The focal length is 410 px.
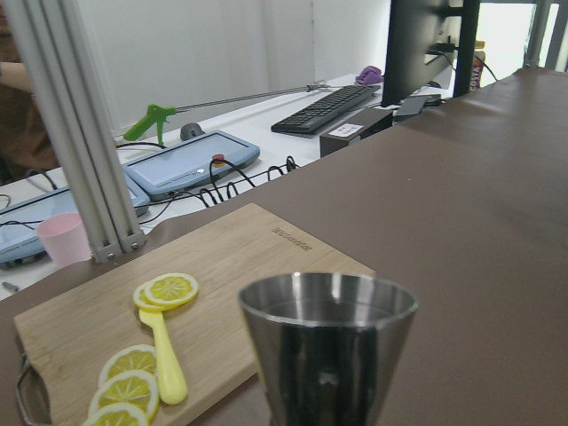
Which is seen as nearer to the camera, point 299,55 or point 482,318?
point 482,318

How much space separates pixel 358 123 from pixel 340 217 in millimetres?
506

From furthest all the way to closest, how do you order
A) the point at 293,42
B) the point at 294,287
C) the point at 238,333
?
the point at 293,42 > the point at 238,333 > the point at 294,287

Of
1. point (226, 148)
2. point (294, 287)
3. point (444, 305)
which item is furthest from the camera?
point (226, 148)

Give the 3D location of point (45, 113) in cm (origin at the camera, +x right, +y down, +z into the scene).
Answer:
(-26.1, -11.2, 45.0)

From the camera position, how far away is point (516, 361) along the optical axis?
1.208ft

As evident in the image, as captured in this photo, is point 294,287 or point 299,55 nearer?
point 294,287

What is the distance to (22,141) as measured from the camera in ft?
4.515

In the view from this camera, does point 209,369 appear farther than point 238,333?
No

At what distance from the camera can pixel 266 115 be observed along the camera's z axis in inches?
53.25

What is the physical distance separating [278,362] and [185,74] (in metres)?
2.696

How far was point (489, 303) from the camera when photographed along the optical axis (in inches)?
16.92

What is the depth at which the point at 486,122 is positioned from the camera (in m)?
0.859

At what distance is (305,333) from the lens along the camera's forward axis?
0.188 metres

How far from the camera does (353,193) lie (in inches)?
25.84

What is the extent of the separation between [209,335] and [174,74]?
2.478 meters

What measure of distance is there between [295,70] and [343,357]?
2478mm

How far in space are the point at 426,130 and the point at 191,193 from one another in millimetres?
520

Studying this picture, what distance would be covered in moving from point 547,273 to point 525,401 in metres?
0.180

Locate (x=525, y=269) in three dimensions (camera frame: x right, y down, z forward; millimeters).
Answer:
(275, 61, 469)

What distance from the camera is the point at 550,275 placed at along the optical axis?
457 millimetres

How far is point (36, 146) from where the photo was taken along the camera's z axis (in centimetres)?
139.7

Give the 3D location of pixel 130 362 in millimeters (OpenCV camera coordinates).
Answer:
(-143, 136, 382)
